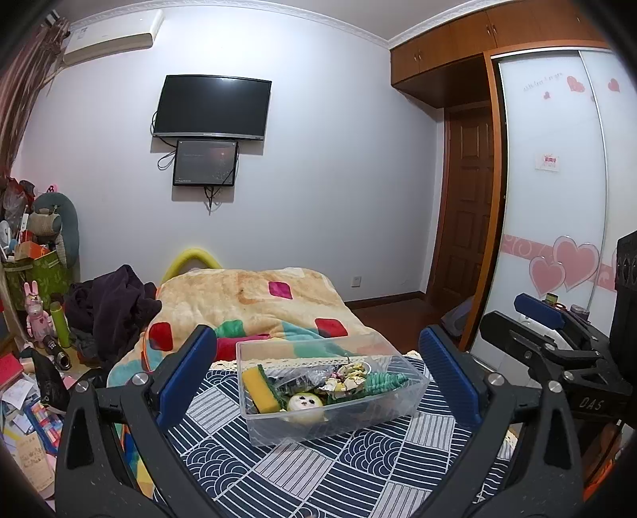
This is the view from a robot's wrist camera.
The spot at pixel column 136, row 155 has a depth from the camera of 3.7 feet.
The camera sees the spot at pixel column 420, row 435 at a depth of 0.9 feet.
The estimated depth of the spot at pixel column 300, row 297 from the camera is 2.9 feet.
